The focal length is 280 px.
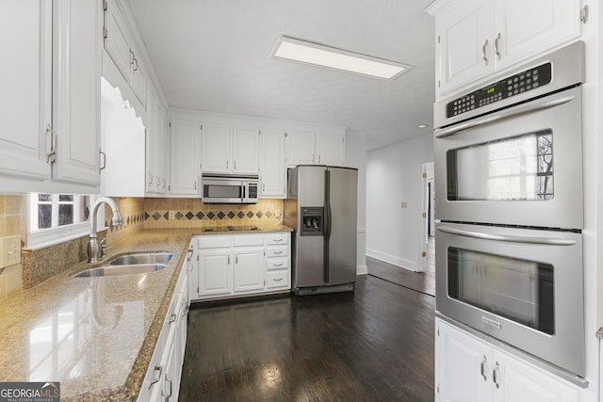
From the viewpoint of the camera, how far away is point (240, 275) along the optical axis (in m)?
3.81

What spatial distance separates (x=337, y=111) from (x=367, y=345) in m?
2.82

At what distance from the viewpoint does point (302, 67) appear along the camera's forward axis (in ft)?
8.27

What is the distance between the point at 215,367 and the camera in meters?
2.24

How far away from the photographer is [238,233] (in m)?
3.74

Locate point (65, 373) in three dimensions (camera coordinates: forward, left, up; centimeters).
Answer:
(69, 58, -42)

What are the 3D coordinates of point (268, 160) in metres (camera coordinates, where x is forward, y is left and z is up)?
(4.24, 0.49, 0.61)

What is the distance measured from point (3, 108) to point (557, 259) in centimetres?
178

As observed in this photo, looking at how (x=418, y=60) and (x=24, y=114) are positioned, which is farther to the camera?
(x=418, y=60)

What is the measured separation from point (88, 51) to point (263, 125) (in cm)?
310

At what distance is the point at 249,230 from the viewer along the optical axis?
12.9 ft

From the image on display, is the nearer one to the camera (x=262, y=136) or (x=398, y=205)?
(x=262, y=136)

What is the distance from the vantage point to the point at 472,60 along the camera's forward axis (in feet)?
4.65

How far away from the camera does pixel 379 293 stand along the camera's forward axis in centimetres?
411

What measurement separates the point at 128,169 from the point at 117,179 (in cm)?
13

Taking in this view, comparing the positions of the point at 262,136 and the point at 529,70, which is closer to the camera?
the point at 529,70

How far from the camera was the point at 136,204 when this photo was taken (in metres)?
3.42

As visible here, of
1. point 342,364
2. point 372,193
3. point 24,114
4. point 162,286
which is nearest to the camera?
point 24,114

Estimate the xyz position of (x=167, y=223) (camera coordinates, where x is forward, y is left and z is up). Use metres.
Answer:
(4.00, 1.90, -0.32)

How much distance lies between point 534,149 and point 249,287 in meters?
3.46

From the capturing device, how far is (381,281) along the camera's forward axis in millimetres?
4699

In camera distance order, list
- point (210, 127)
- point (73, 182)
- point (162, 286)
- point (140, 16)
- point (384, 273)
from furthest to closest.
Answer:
point (384, 273) → point (210, 127) → point (140, 16) → point (162, 286) → point (73, 182)

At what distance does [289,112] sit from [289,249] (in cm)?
191
